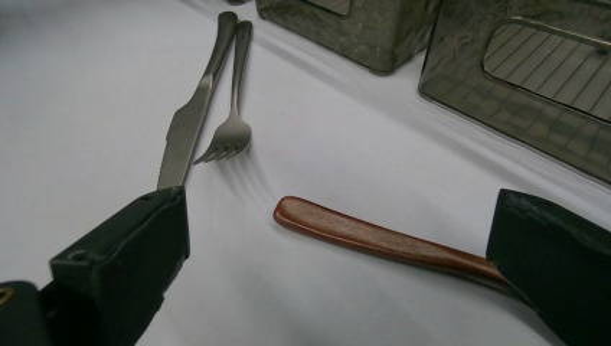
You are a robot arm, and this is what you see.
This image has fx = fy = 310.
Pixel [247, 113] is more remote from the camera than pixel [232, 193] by 4.0 cm.
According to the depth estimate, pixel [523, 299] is 12.5 cm from the camera.
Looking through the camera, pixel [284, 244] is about 14.5 cm away.
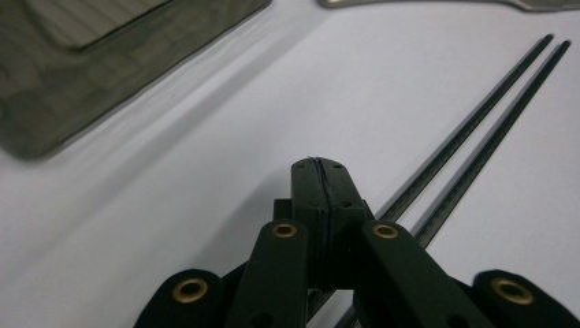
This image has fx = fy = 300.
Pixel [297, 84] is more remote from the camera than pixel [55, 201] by 3.7 cm.
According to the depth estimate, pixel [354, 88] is 15.2 cm from the camera.
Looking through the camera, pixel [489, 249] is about 12.1 cm away.
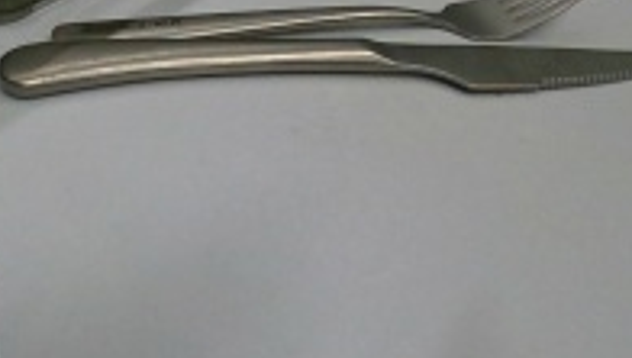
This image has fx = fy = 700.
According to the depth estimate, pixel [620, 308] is 17.5 cm from the camera.
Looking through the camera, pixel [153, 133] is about 18.7 cm away.
